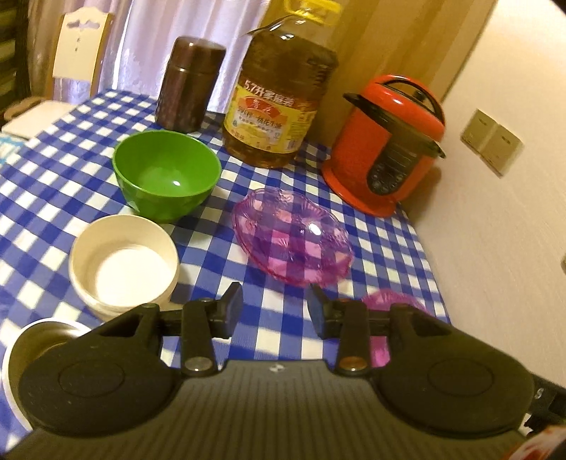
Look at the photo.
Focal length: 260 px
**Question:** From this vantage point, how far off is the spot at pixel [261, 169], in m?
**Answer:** 0.515 metres

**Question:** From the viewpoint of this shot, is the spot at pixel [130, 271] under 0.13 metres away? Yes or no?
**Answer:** no

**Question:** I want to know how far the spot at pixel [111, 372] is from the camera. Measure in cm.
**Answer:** 4.9 centimetres

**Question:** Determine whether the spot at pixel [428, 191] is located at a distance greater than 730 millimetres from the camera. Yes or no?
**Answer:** no

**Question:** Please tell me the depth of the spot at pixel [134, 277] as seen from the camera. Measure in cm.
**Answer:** 26.5 centimetres

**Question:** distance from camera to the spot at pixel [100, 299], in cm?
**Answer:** 22.7 centimetres

